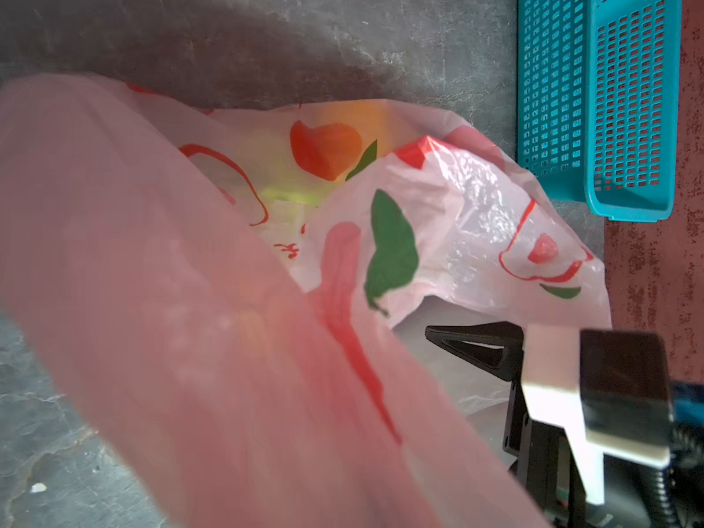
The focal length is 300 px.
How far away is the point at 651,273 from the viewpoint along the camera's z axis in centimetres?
53.5

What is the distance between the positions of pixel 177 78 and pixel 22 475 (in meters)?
0.263

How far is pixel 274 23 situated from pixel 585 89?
316mm

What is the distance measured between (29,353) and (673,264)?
0.843 metres

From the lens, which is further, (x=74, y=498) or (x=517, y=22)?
(x=517, y=22)

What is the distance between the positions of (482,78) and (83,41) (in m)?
0.393

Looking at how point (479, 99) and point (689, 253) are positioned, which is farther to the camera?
point (689, 253)

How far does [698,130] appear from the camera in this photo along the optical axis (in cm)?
47.4

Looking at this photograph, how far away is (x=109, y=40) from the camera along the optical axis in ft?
0.668

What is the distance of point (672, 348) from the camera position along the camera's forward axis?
517mm

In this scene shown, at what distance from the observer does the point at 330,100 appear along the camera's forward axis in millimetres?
277

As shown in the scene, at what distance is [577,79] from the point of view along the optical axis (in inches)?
12.50

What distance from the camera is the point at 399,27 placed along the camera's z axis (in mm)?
311

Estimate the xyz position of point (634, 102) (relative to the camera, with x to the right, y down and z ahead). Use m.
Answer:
(0.442, -0.236, 0.442)

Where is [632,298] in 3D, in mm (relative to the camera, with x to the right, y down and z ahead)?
(555, 63, 563)

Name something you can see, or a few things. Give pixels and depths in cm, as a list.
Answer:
- teal perforated basket [629, 210]: 34.8 cm

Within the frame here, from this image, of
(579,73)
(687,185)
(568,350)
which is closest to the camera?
(568,350)

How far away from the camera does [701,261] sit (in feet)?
1.573
